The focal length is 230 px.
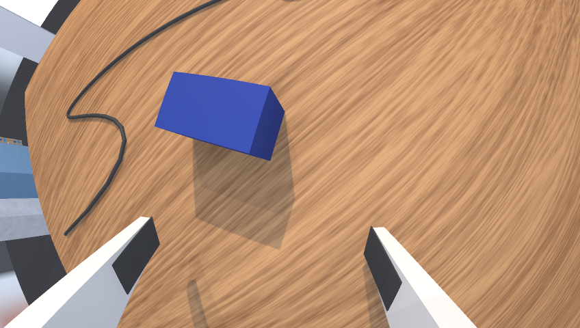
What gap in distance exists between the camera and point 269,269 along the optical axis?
11.9cm

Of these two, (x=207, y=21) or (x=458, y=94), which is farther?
(x=207, y=21)

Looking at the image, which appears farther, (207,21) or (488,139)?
(207,21)

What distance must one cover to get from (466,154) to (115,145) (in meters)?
0.234

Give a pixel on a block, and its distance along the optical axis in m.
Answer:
(222, 113), 0.091 m

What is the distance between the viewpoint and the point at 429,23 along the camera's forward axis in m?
0.115

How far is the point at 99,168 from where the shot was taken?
0.470 ft

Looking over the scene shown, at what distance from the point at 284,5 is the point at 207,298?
19.4 cm

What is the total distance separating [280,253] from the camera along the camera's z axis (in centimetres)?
11.9

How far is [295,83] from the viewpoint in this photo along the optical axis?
124 mm

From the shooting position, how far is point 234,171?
12.6cm

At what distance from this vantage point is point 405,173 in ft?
0.370

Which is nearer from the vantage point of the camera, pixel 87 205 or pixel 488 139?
pixel 488 139

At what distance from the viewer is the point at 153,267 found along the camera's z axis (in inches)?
5.13

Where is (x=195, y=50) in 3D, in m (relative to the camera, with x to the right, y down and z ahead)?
(-0.064, -0.076, 0.136)

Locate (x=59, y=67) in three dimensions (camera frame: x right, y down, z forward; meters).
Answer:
(-0.285, -0.120, 0.171)

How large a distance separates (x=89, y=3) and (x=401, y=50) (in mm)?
362

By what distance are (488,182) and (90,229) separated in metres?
0.292
